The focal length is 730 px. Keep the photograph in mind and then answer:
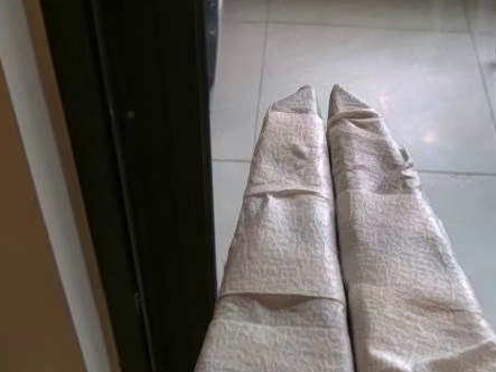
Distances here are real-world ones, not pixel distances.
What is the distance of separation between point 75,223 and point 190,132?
0.466ft

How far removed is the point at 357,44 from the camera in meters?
1.831

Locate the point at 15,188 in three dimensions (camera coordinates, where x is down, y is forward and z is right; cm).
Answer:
(0.3, 58.7, -18.4)

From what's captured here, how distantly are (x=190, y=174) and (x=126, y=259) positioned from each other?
0.113 meters

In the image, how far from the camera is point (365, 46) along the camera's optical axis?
5.991 ft

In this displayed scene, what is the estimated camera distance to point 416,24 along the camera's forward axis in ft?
6.209

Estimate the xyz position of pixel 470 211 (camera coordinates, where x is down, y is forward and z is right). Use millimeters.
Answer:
(55, 1499, 459)

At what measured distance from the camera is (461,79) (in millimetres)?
1758

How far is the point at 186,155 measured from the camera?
75.3 cm

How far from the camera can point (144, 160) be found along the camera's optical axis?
2.478 ft

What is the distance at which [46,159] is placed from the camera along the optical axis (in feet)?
2.016

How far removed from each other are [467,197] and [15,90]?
1175mm

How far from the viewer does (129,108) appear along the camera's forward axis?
27.77 inches

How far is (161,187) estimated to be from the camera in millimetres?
783

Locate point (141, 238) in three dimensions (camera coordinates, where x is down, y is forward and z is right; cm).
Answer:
(6.0, 83.1, -11.9)
